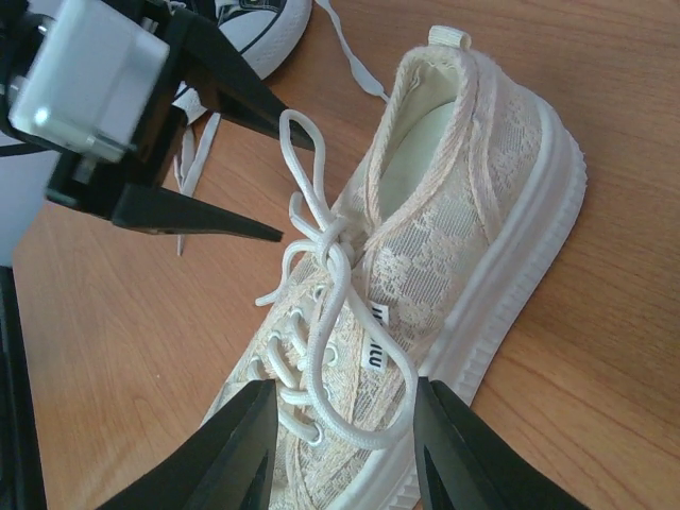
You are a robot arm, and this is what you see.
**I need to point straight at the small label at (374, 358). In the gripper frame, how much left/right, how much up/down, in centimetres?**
Right by 1.0 centimetres, down by 2.6 centimetres.

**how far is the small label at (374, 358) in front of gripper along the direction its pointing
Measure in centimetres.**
4.6 centimetres.

